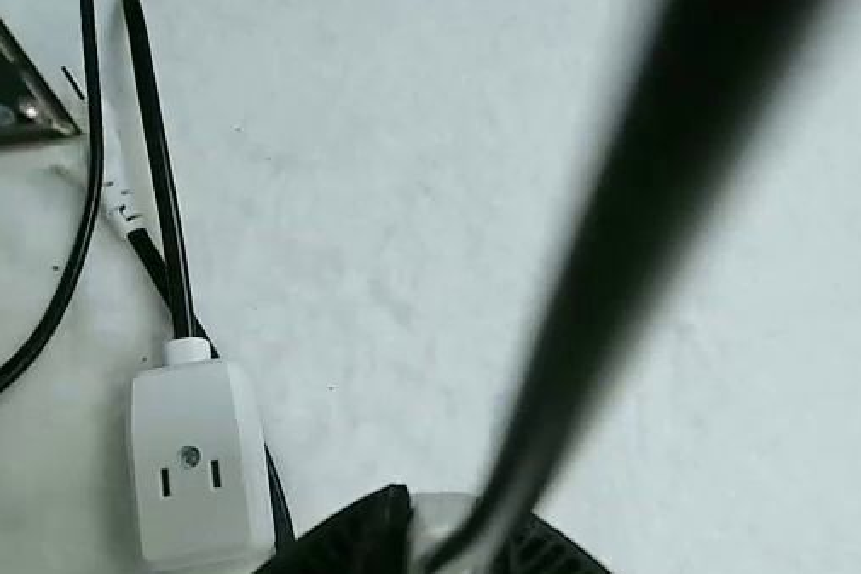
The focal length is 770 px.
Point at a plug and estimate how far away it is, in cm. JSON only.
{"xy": [195, 423], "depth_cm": 19.0}
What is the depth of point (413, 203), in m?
0.239
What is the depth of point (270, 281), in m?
0.225
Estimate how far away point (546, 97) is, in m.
0.256
